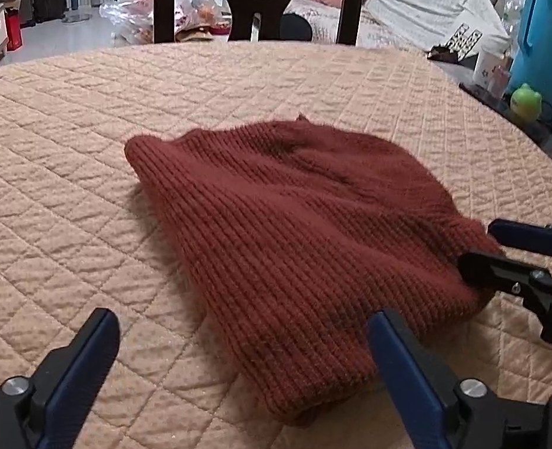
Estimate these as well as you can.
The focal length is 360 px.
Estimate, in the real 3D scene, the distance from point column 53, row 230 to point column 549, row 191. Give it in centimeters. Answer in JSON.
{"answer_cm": 50.8}

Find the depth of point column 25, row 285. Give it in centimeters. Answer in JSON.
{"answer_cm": 16.8}

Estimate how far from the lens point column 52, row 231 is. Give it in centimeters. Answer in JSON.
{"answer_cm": 19.8}

